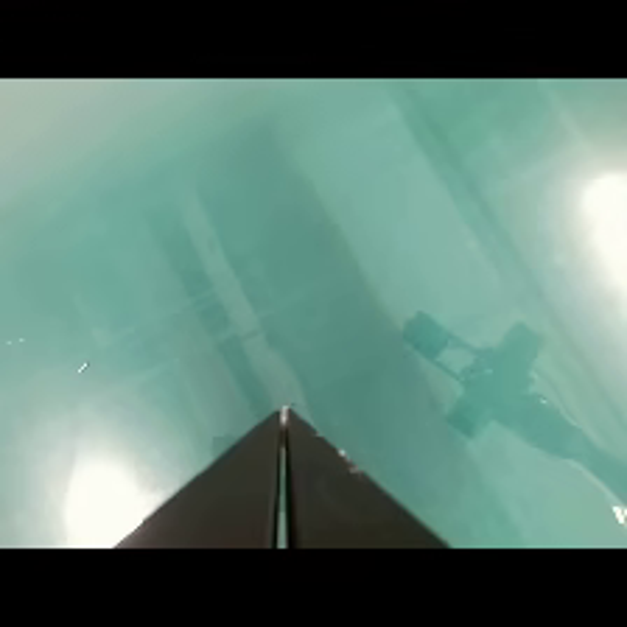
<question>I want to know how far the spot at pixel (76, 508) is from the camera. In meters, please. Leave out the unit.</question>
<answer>0.437</answer>
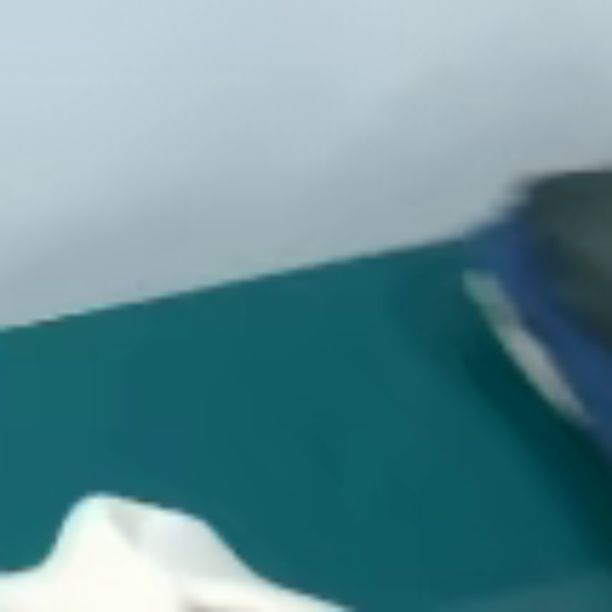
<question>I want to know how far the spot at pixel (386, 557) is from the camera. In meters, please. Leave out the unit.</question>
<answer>0.820</answer>
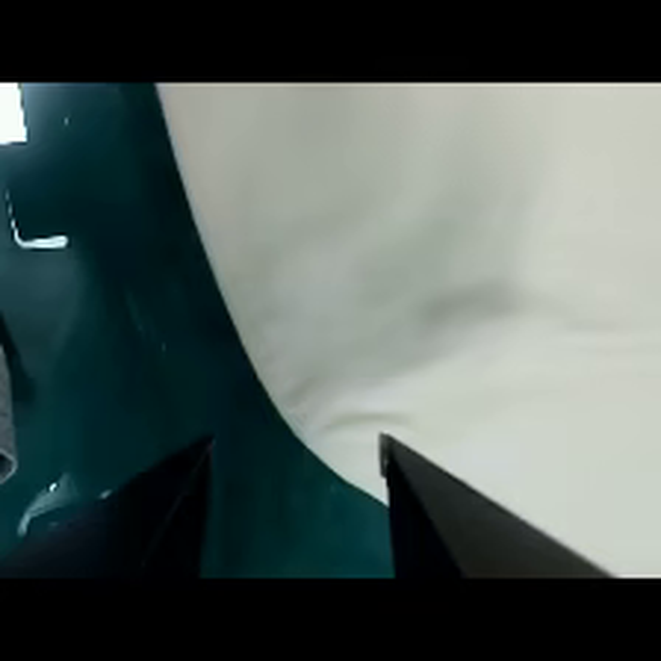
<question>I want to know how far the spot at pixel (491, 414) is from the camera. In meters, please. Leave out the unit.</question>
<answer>0.247</answer>
